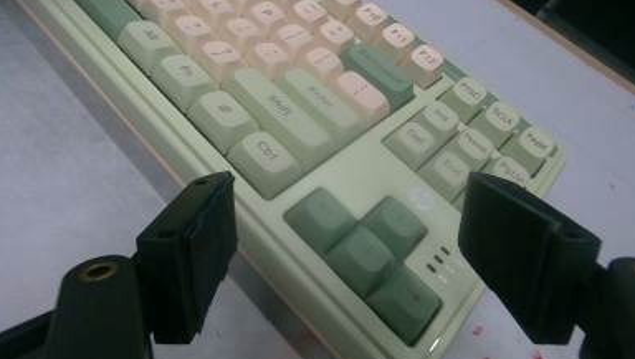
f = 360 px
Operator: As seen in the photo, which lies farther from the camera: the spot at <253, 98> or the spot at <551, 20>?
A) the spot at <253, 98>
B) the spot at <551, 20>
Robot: B
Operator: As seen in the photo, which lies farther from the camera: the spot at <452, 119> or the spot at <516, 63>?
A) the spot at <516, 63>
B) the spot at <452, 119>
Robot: A
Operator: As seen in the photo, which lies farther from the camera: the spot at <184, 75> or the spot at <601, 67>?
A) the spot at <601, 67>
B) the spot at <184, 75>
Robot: A
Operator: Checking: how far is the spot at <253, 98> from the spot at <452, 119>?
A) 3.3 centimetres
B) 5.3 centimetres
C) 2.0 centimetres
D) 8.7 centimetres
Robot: D
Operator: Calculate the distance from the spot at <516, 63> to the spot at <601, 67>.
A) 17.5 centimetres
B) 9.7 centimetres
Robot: A
